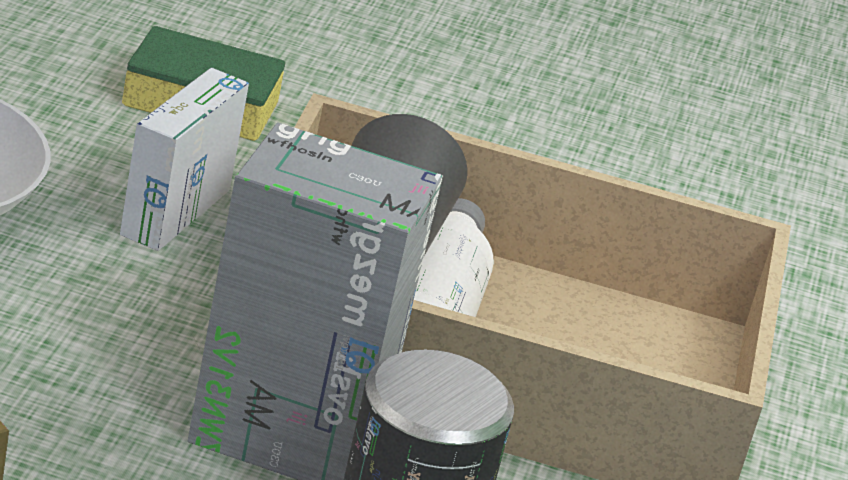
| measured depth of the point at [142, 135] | 141 cm |
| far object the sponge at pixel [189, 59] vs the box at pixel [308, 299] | the sponge |
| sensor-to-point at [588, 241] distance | 149 cm |
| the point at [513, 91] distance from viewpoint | 170 cm |
